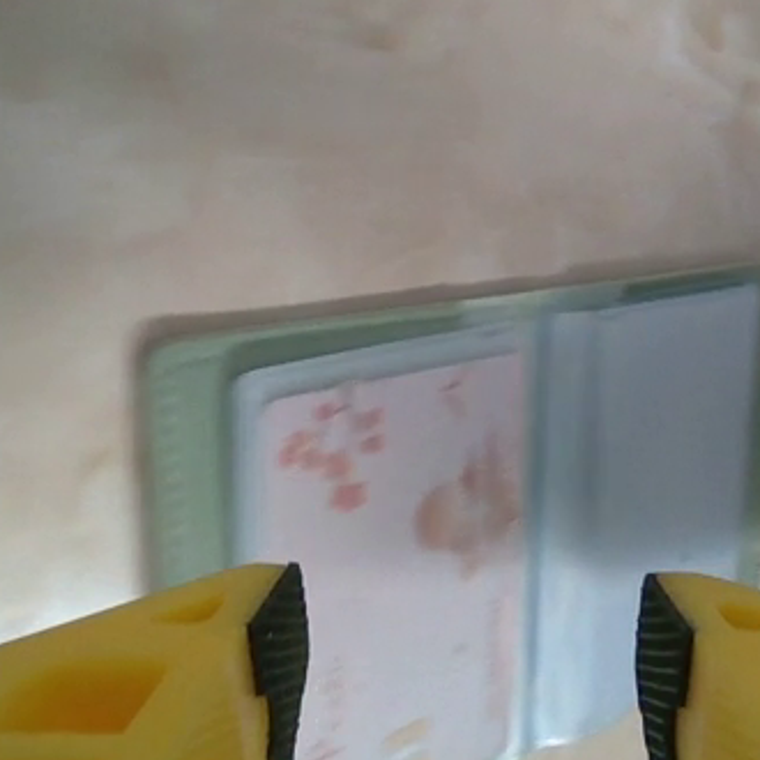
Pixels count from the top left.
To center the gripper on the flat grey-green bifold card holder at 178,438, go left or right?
left

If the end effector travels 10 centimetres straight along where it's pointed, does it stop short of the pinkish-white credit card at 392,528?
no

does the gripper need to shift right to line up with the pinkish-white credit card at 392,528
no

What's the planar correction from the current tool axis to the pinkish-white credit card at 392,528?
left by 1.5 centimetres, down by 4.2 centimetres

